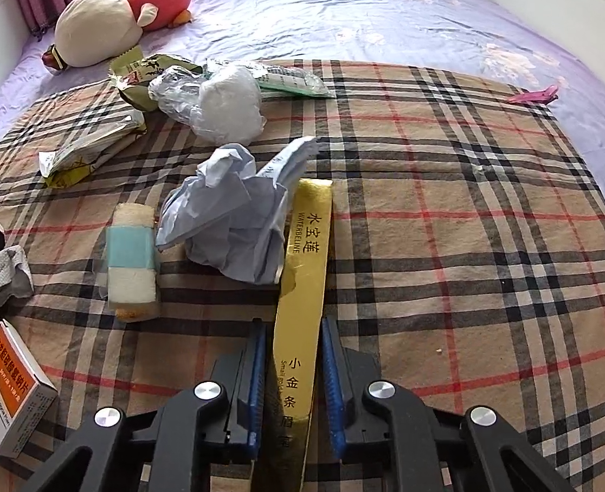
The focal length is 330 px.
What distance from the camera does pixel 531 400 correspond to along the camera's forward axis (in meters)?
0.106

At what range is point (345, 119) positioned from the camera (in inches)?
8.26

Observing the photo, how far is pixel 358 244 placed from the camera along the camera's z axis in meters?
0.153

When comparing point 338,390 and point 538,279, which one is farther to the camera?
point 538,279

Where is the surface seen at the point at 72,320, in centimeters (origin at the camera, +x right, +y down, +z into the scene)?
(-11.3, 3.7, 13.4)

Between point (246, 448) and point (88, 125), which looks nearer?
point (246, 448)

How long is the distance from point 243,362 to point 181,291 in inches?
2.44

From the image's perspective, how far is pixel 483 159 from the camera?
0.186 meters

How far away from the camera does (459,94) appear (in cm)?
23.3

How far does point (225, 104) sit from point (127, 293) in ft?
0.387

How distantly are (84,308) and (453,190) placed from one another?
8.03 inches

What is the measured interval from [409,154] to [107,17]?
1.031 metres

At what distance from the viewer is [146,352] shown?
126 mm

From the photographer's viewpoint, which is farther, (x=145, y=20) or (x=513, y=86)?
(x=145, y=20)

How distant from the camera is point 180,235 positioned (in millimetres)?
115

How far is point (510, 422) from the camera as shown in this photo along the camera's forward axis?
10.2 cm

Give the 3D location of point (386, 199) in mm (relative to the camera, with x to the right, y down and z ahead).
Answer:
(43, -24, 168)

